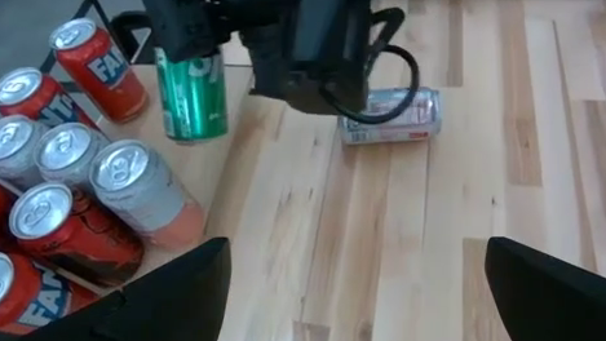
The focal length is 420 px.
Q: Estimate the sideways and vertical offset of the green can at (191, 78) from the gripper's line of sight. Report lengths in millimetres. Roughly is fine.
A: left 109 and up 22
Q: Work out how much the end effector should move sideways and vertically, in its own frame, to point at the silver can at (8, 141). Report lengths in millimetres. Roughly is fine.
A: left 310 and down 43
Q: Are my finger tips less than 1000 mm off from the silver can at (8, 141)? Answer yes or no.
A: yes
